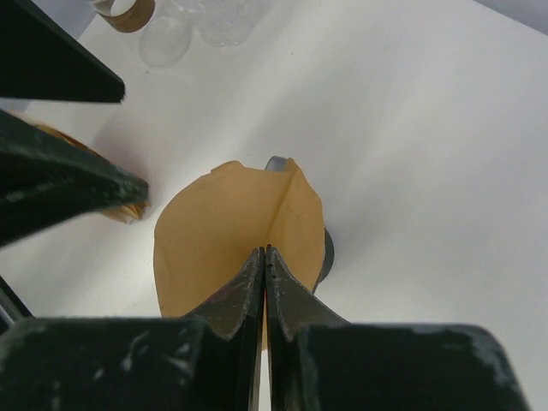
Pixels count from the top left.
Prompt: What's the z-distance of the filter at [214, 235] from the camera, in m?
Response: 0.183

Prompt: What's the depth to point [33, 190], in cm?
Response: 11.9

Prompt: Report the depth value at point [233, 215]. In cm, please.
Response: 18.2

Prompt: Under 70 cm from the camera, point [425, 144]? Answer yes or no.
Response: Yes

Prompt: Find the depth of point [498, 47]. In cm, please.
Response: 39.2

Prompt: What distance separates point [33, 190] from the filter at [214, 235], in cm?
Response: 8.6

